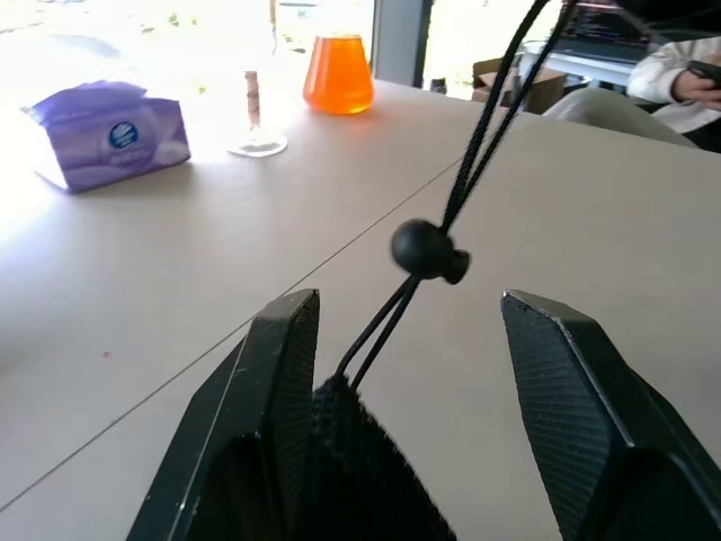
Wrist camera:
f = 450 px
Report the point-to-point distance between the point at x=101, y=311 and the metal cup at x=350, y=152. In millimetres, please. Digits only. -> not visible
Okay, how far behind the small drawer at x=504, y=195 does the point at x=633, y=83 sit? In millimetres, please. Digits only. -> not in frame
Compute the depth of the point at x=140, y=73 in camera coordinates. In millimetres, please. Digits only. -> 398
